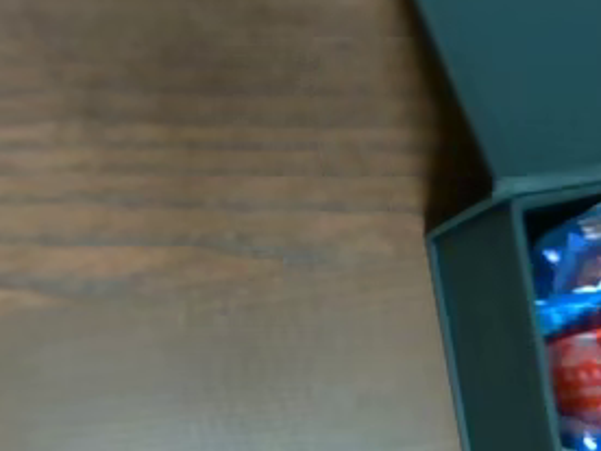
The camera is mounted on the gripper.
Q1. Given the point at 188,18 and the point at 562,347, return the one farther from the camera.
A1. point at 188,18

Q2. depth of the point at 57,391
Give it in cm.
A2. 26.4

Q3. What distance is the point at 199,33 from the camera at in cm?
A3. 29.1

